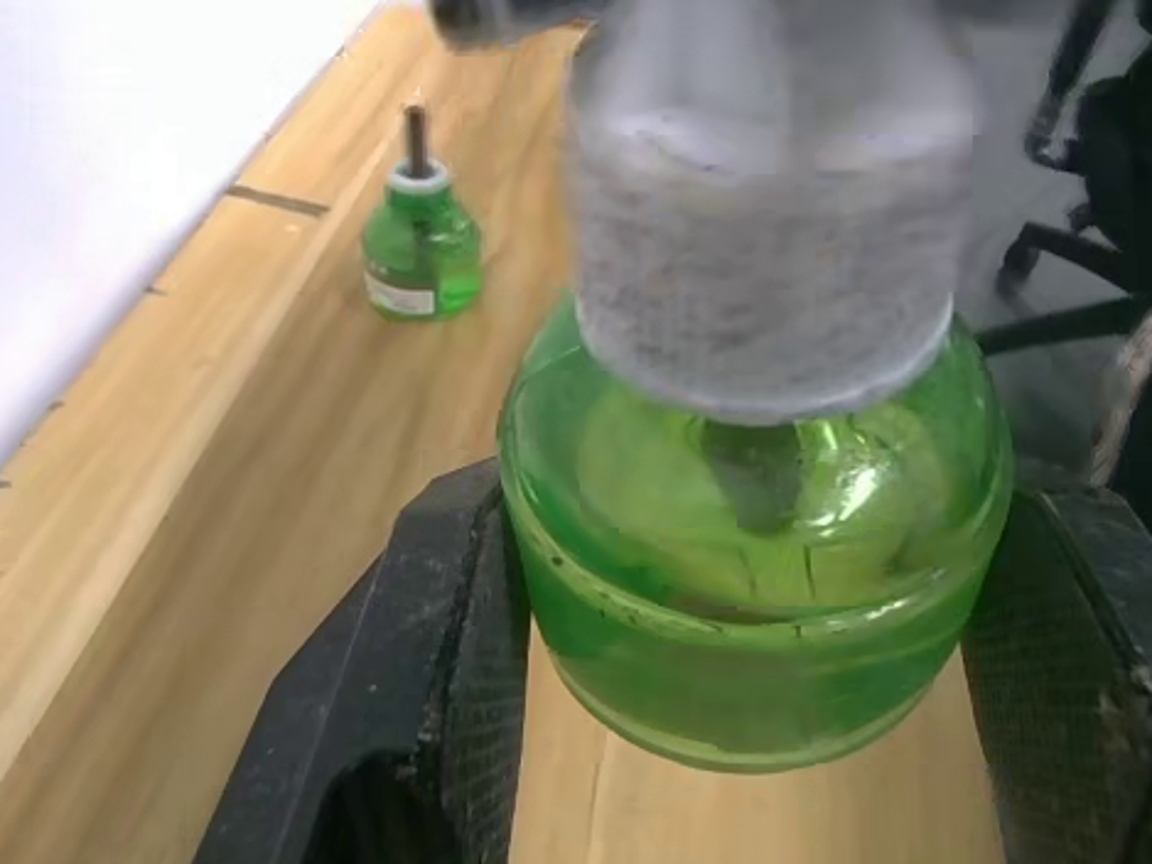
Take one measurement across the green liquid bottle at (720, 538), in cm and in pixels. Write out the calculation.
Physical span ≈ 3.7 cm
Endpoints: (511, 522), (991, 560)
Span in pixels = √((991 - 511)² + (560 - 522)²) = 482 px
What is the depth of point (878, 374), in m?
0.062
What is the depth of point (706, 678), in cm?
7.3
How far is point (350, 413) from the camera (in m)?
0.317
